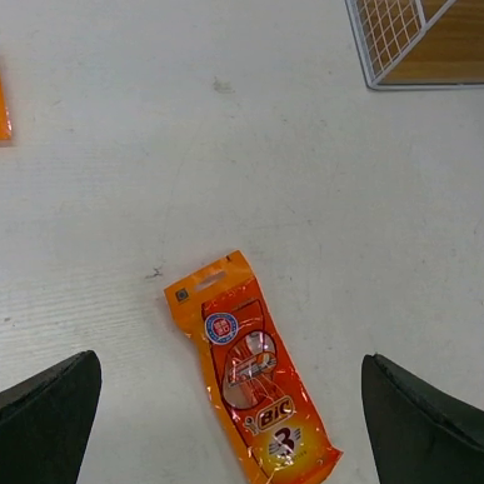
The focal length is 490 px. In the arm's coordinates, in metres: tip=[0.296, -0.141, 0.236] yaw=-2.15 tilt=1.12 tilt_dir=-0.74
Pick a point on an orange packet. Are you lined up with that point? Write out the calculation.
Orange packet: pixel (264, 407)
Going straight down, the gripper lands at: (148, 388)
Gap right in the picture ≈ 0.083 m
Gap up in the picture ≈ -0.012 m
Picture right, in the arm's axes = (cos(yaw), sin(yaw)) = (cos(-2.15), sin(-2.15)) = (-0.547, -0.837)
Picture up, in the arm's axes = (-sin(yaw), cos(yaw)) = (0.837, -0.547)
Move = gap right · picture right + gap up · picture up = 0.083 · (-0.547, -0.837) + (-0.012) · (0.837, -0.547) = (-0.055, -0.063) m
New position = tip + move = (0.296, -0.141) + (-0.055, -0.063) = (0.241, -0.204) m
Length of the move = √((-0.055)² + (-0.063)²) = 0.084 m
Lined up (within 0.02 m)? 0.084 ≥ 0.02, so no
